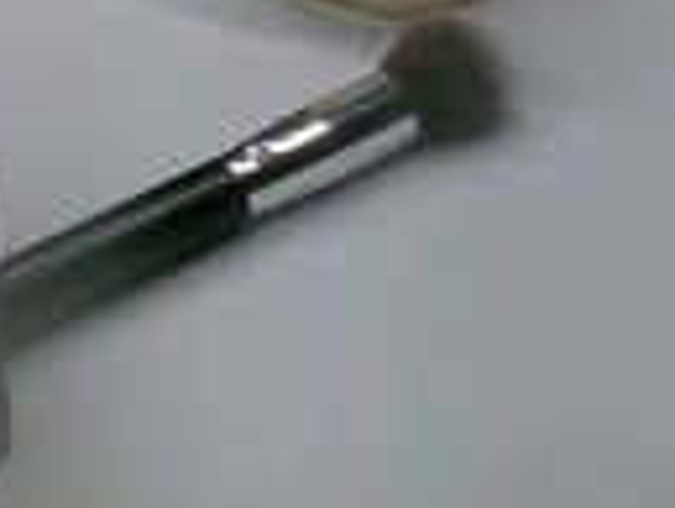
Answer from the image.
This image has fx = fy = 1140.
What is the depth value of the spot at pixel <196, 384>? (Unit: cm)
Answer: 23.6 cm
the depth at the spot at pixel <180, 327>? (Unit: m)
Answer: 0.250 m
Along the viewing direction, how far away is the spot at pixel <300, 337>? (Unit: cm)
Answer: 24.4 cm
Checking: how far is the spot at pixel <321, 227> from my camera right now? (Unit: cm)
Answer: 27.3 cm
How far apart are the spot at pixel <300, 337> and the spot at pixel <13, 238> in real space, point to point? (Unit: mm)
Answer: 80 mm
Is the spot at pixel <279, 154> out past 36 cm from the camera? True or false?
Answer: false
